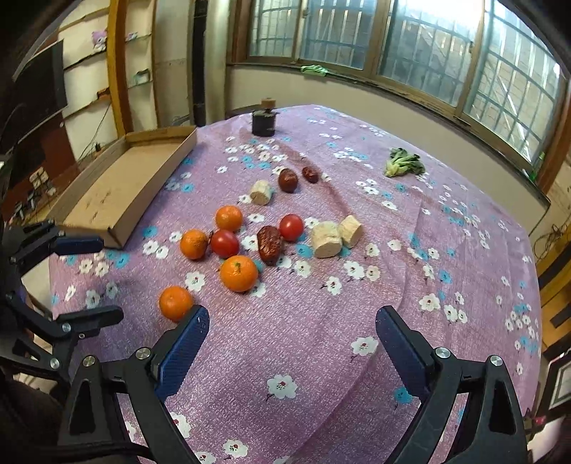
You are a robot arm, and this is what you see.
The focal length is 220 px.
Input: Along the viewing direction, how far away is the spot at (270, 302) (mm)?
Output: 208 millimeters, roughly.
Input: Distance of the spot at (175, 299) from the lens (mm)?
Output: Depth: 172 millimeters.
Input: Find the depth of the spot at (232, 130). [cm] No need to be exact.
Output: Close to 46 centimeters.
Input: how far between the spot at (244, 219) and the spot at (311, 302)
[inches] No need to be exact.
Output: Looks like 5 inches.
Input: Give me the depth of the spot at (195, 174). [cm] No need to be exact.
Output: Looks like 34 centimeters.
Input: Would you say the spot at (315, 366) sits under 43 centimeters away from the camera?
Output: Yes.
